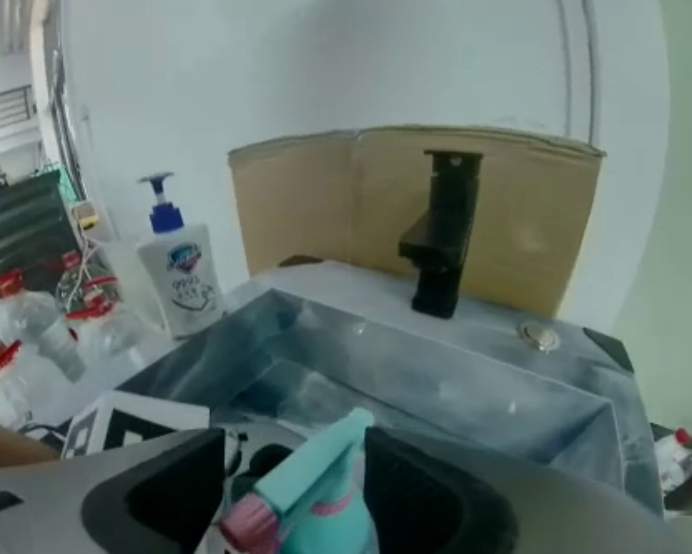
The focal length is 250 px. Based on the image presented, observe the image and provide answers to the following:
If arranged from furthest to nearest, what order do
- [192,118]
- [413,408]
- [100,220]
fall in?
[100,220]
[192,118]
[413,408]

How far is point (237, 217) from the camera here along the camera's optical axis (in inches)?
22.17

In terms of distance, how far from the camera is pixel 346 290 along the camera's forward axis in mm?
344

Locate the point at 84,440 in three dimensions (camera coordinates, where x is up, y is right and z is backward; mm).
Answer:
(-69, -110, -57)

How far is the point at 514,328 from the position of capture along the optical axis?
275 mm

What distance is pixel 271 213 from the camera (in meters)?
0.491

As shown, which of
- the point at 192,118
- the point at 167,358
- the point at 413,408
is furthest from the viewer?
the point at 192,118

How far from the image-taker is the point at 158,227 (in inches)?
7.75

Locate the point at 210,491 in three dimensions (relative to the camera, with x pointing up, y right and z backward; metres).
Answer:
(-0.075, -0.045, -0.060)

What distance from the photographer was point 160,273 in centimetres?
20.0

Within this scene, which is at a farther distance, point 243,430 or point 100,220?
point 100,220

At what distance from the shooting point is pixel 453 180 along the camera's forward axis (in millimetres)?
227

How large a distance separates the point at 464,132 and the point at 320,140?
0.710ft

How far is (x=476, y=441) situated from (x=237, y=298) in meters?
0.368

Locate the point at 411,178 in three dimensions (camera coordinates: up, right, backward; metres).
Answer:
(0.136, 0.093, -0.344)

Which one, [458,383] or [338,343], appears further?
[338,343]

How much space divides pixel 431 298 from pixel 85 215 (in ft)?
7.589

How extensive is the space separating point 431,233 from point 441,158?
9.5 centimetres

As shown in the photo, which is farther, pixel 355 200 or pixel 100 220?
pixel 100 220

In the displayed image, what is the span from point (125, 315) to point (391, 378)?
0.722m

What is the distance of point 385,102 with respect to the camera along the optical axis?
33.4cm

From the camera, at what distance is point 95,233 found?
116.6 centimetres

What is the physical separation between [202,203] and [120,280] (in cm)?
47.6
